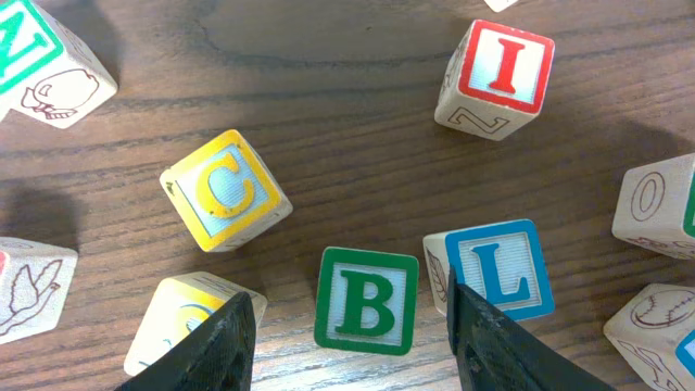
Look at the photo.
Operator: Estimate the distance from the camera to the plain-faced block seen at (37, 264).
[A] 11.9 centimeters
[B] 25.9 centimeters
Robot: [A]
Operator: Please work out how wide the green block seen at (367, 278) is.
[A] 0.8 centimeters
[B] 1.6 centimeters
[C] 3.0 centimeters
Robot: [C]
